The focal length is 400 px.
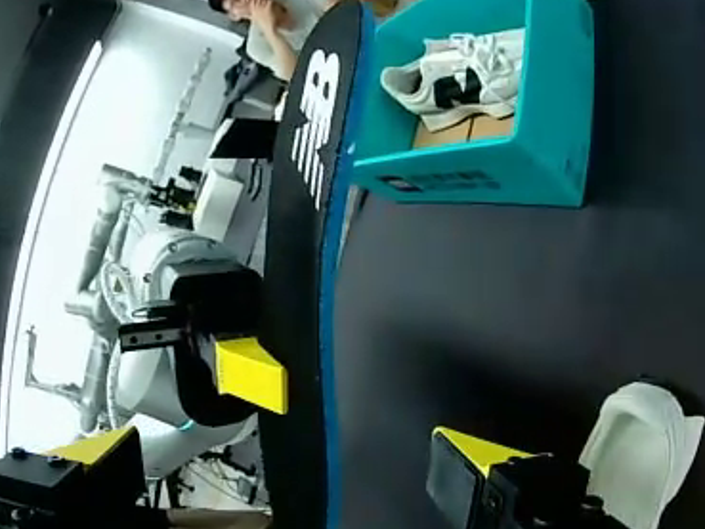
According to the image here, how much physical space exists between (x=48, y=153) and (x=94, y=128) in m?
0.610

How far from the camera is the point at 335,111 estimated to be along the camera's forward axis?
0.387 ft

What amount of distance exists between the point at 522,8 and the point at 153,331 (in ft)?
1.965

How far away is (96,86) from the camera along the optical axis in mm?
3627

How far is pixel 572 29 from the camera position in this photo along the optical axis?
0.365m

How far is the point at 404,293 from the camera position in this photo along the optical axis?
24.14 inches

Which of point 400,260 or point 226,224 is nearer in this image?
point 400,260

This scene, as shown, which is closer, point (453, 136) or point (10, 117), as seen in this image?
point (453, 136)

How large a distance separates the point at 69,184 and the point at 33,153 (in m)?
0.597

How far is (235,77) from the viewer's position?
3.984 m

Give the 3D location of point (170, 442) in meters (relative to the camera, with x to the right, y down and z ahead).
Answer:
(-0.208, 0.209, 0.403)

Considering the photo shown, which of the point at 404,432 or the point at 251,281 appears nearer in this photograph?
the point at 251,281

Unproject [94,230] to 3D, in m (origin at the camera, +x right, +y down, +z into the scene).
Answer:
(-0.965, -0.145, 1.290)

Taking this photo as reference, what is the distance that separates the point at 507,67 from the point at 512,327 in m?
0.319

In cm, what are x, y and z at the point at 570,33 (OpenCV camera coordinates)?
(26.6, -26.9, 36.3)

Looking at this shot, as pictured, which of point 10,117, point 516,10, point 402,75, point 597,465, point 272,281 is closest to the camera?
point 272,281

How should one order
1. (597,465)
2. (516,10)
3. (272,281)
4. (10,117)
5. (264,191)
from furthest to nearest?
(10,117), (264,191), (516,10), (597,465), (272,281)

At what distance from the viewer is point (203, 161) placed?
3993mm

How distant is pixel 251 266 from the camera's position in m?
1.348

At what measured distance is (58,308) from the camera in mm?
3679

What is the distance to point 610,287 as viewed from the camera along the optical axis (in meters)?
0.336

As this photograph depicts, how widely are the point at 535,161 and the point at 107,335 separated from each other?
154.4 centimetres

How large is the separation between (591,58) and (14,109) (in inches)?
200.08
